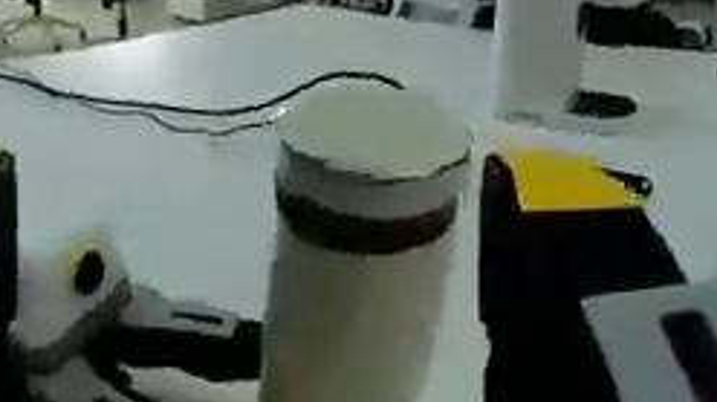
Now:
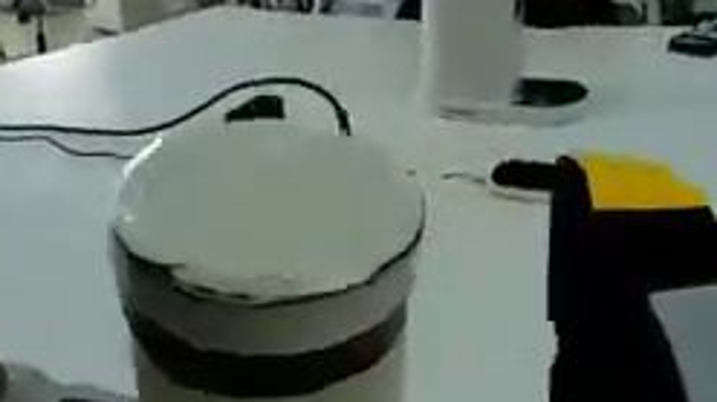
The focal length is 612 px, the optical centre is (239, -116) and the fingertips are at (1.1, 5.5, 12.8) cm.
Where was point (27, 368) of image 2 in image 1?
[146, 288]
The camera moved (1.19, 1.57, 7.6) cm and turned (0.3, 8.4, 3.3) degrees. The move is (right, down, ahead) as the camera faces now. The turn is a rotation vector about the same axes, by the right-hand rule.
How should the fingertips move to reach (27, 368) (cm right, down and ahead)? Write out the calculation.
In image 1: (146, 288)
Lens distortion: too large to triangulate
Depth by eye ≈ 18.3 cm
Right of the camera ≈ -8.8 cm
Down from the camera ≈ 20.2 cm
From the fingertips = (right, down, depth) − fingertips = (-8.8, 20.2, 18.3) − (1.1, 5.5, 12.8) = (-9.9, 14.7, 5.5) cm
Between the fingers? no
